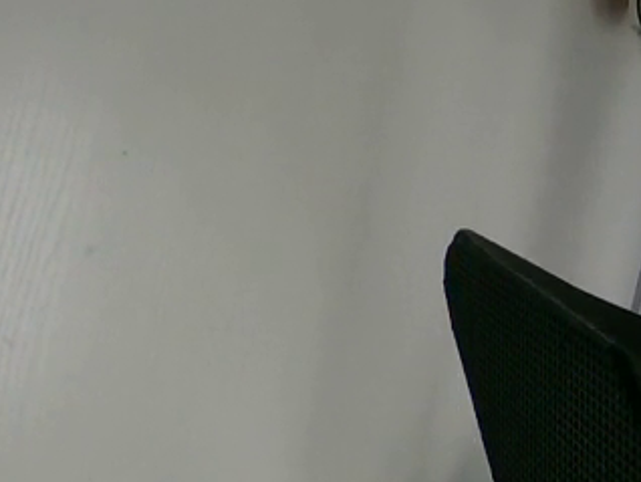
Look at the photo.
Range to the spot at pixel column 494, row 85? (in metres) Close to 0.585 metres.
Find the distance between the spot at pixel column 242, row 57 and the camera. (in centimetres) 42.6 centimetres or so.
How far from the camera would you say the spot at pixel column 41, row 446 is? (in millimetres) The depth is 400 millimetres.
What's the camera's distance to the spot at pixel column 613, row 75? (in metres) I'd say 0.694 metres.
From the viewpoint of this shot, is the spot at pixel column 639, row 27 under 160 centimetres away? yep
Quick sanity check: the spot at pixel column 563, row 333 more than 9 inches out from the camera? nope
